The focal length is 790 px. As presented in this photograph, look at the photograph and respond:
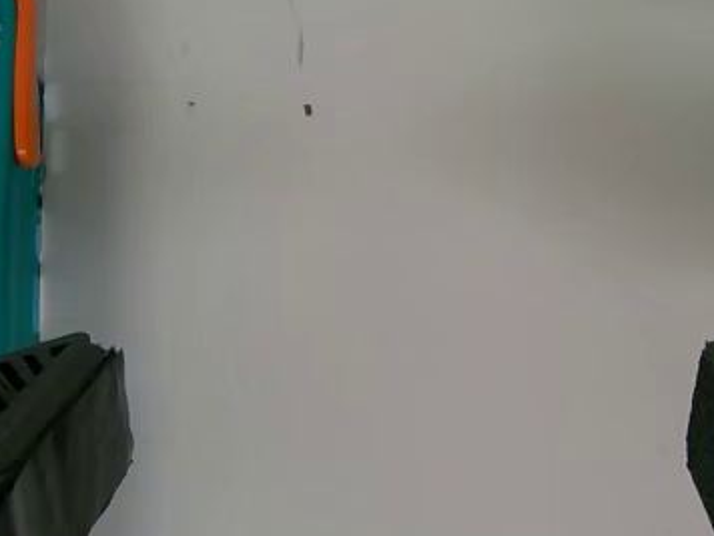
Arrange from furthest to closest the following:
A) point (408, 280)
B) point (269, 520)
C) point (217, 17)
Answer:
point (217, 17)
point (408, 280)
point (269, 520)

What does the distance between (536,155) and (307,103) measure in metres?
0.122

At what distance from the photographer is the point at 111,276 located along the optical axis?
389 millimetres

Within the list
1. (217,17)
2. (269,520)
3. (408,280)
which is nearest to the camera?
(269,520)

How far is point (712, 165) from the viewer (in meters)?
0.405

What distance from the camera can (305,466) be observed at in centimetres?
36.5

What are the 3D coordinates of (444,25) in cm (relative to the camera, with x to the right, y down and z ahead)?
(4.8, -13.2, 42.7)

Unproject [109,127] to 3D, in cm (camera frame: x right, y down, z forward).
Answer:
(-12.2, -7.0, 41.0)

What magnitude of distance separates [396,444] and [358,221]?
0.365 ft

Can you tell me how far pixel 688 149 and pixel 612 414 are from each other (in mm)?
152

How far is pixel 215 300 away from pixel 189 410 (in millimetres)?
53

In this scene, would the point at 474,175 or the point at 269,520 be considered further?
the point at 474,175

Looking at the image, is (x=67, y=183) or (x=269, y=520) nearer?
(x=269, y=520)

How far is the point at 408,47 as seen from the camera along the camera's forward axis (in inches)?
16.66

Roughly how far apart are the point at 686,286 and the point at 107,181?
296 millimetres

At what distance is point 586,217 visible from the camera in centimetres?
39.7

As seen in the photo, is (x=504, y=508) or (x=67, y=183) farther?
(x=67, y=183)

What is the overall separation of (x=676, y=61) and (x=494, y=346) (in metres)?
0.196

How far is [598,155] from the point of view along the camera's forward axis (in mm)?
407

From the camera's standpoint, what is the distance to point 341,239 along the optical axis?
0.394 meters

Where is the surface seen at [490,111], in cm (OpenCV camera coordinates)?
(7.1, -8.3, 41.3)

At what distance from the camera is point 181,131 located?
41.0 centimetres

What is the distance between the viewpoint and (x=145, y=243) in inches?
15.51
